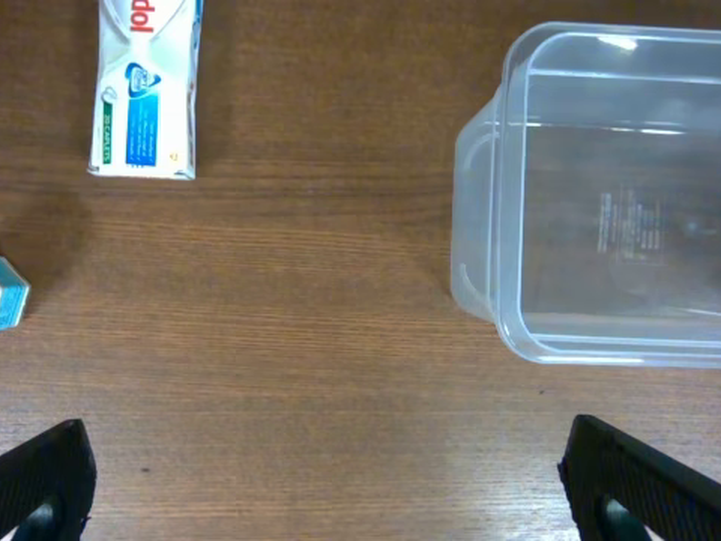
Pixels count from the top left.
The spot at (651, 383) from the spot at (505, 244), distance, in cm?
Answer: 18.6 centimeters
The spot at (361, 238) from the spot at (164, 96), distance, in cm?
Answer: 12.8 centimeters
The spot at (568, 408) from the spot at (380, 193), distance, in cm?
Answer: 17.2 centimeters
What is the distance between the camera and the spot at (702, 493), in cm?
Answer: 6.6 centimeters
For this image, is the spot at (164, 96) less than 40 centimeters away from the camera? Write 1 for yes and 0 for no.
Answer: 1
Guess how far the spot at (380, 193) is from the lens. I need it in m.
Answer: 0.285 meters
